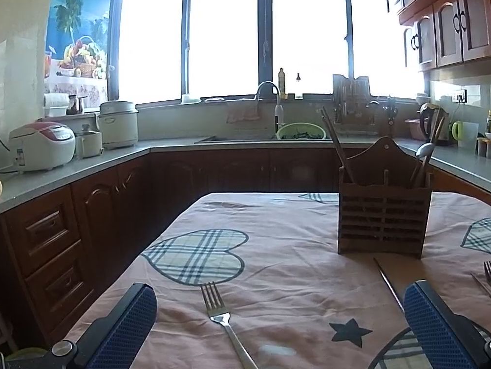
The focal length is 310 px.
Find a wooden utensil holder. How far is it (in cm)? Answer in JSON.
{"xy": [382, 217], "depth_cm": 47.3}
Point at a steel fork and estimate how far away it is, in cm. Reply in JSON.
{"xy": [236, 339], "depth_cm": 30.0}
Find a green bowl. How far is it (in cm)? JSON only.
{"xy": [301, 130], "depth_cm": 198.5}
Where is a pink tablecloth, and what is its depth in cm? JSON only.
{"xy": [301, 293], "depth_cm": 38.7}
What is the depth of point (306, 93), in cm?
215.8
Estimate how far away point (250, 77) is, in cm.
223.0
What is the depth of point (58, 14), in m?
1.28
